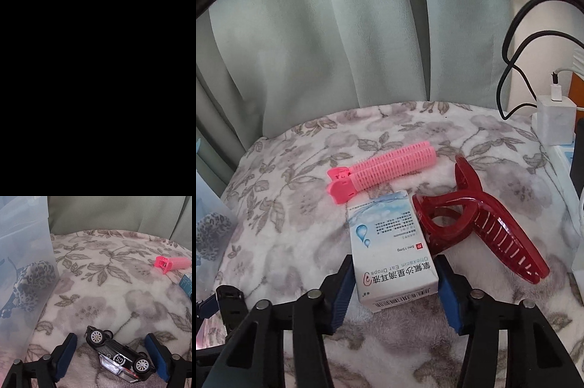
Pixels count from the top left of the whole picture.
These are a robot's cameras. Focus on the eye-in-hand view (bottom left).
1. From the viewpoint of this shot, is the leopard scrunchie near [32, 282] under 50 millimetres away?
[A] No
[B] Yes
[A] No
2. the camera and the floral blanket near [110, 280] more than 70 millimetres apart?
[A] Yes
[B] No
[A] Yes
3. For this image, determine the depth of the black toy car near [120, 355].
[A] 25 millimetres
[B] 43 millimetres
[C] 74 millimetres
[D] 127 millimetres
[C] 74 millimetres
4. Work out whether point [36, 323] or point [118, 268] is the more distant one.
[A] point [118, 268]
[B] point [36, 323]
[A] point [118, 268]
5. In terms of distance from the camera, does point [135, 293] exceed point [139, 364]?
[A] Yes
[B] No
[A] Yes
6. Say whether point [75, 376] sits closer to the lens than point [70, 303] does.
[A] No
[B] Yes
[B] Yes
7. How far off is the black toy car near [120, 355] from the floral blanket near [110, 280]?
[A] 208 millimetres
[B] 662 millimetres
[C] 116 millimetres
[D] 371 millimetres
[C] 116 millimetres
